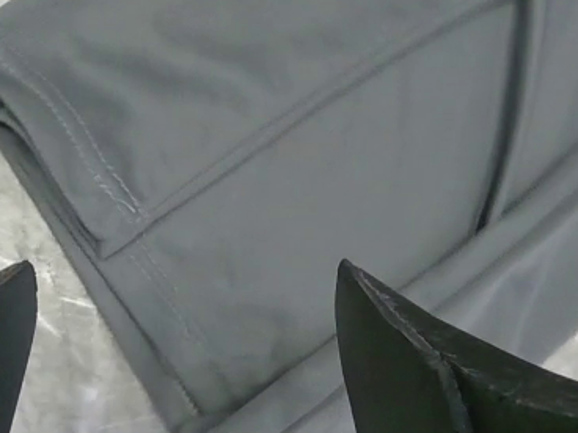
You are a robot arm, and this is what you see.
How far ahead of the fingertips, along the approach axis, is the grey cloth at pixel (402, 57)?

5.7 inches.

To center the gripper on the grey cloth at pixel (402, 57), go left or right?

Right.

